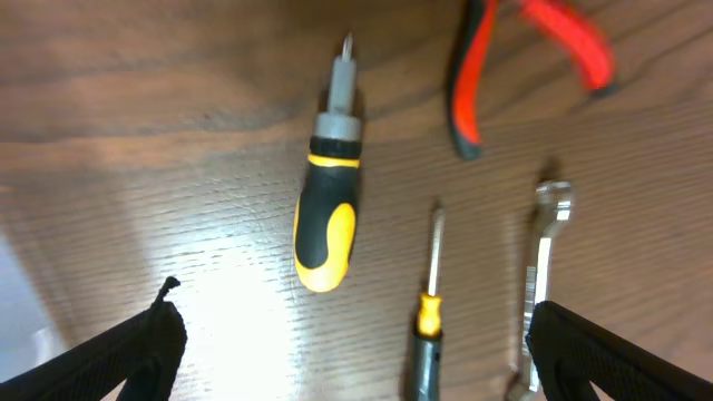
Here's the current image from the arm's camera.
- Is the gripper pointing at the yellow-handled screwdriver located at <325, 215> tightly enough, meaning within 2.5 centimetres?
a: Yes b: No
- a: Yes
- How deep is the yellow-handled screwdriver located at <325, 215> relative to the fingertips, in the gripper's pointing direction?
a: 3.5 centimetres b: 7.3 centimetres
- b: 7.3 centimetres
